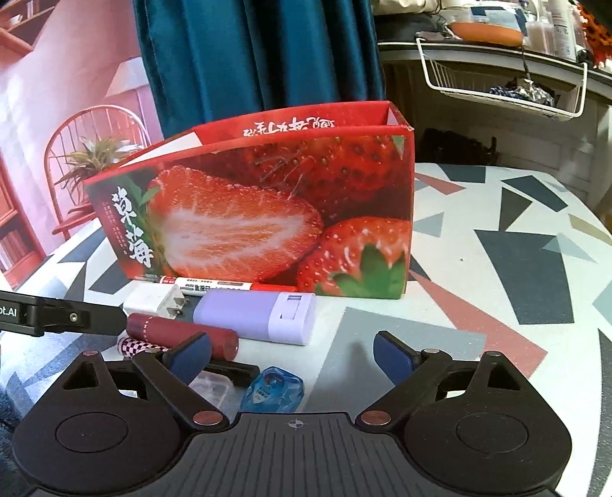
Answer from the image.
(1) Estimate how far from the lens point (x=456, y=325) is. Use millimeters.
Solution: 176 millimeters
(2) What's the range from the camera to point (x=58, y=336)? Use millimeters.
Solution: 232 millimeters
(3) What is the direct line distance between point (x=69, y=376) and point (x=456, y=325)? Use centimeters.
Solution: 21.7 centimeters
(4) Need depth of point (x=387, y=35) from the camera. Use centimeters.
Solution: 47.3 centimeters
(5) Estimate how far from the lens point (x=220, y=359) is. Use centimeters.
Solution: 17.5 centimeters
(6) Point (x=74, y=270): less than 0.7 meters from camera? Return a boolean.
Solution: true
